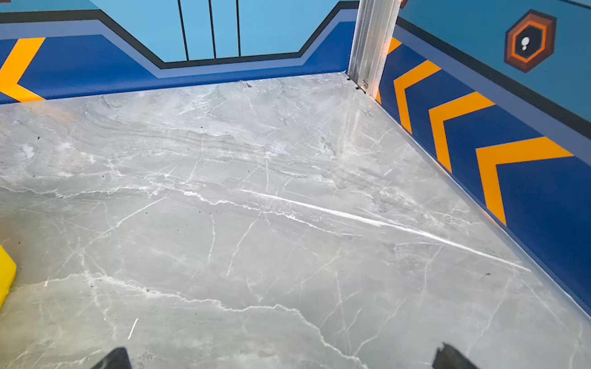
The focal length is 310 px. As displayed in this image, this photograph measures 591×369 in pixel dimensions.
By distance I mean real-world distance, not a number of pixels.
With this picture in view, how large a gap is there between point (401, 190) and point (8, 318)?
0.981ft

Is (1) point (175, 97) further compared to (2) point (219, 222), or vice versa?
(1) point (175, 97)

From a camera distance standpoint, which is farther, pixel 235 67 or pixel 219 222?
pixel 235 67

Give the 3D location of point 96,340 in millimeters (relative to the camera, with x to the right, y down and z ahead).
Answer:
(-116, 85, 172)

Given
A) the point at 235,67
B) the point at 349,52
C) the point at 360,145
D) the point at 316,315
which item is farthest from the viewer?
the point at 349,52

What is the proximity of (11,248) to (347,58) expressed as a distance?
467mm

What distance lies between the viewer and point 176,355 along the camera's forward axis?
6.73 inches

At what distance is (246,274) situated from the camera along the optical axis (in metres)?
0.211

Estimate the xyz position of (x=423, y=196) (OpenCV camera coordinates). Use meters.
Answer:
(0.115, 0.011, 0.280)

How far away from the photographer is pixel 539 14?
269mm

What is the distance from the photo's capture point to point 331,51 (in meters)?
0.482

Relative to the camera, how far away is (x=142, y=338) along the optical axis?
0.574 ft

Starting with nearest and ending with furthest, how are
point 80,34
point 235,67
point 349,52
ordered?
point 80,34 → point 235,67 → point 349,52

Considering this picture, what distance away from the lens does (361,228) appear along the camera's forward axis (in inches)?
9.79

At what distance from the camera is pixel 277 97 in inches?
15.40

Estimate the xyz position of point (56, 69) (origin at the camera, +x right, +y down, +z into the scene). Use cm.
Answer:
(-29.8, -13.4, 37.0)

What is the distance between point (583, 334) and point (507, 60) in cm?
22.3

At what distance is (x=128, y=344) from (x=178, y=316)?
2.9cm

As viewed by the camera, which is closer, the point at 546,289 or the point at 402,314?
the point at 402,314

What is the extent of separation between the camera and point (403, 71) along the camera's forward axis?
437 millimetres

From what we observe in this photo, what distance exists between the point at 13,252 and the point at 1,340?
0.063 m

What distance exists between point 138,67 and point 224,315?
13.74 inches

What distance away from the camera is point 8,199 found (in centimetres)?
24.0
